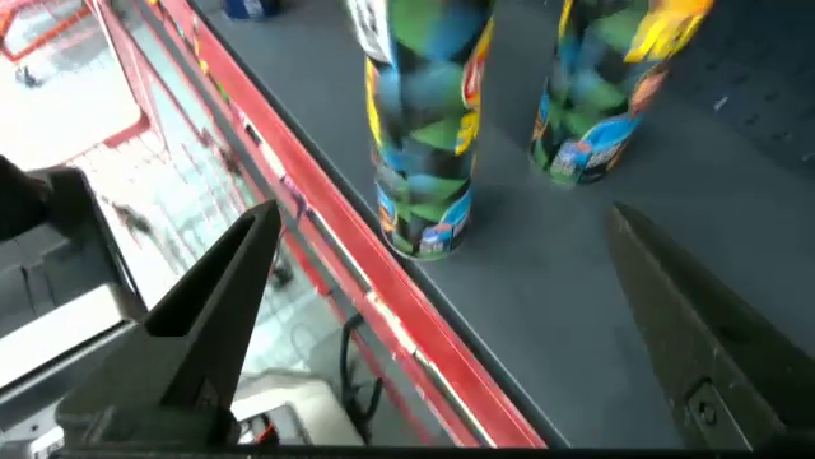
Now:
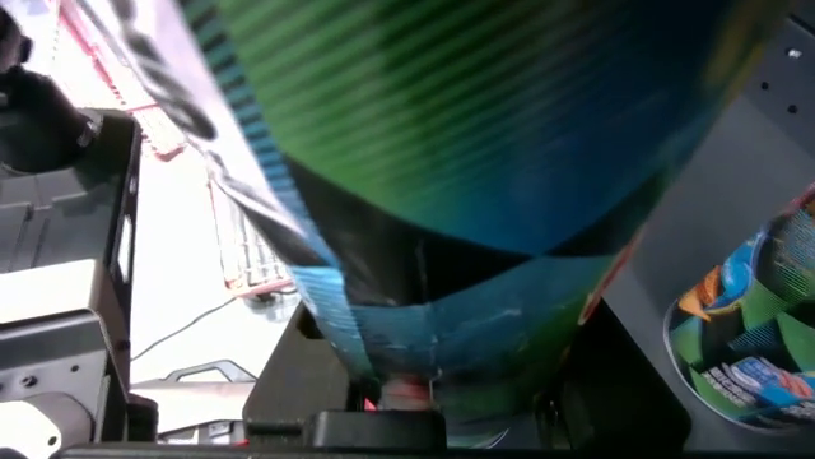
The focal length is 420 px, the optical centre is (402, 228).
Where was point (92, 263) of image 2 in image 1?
[106, 287]
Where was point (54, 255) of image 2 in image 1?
[68, 293]
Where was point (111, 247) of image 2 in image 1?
[116, 271]
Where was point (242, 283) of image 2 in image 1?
hidden
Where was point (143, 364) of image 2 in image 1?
hidden
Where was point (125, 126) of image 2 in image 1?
[73, 178]
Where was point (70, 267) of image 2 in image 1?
[90, 295]
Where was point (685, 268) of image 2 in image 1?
[527, 119]
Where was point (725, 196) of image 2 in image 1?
[539, 72]
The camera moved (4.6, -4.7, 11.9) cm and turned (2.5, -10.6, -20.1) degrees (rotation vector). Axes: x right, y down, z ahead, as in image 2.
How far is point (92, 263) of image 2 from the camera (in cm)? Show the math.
Same point in image 1: (106, 287)
Lens distortion: small
Corrected for the turn = (106, 287) rotated by (-2.5, 10.6, 20.1) degrees = (203, 216)
Disparity in x = 203 - 92 = 111 px
Pixels from centre = 203 - 402 = -199 px
Depth = (focal length * move right - pixels from centre * move ahead) / disparity = (420 * 4.6 - (-199) * 11.9) / 111 = (1932 - (-2368.1)) / 111 = 4300.1 / 111 = 38.7 cm
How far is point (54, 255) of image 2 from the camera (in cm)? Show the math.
Same point in image 1: (68, 293)
Lens distortion: small
Corrected for the turn = (68, 293) rotated by (-2.5, 10.6, 20.1) degrees = (174, 210)
Disparity in x = 174 - 54 = 120 px
Pixels from centre = 174 - 402 = -228 px
Depth = (focal length * move right - pixels from centre * move ahead) / disparity = (420 * 4.6 - (-228) * 11.9) / 120 = (1932 - (-2713.2)) / 120 = 4645.2 / 120 = 38.7 cm
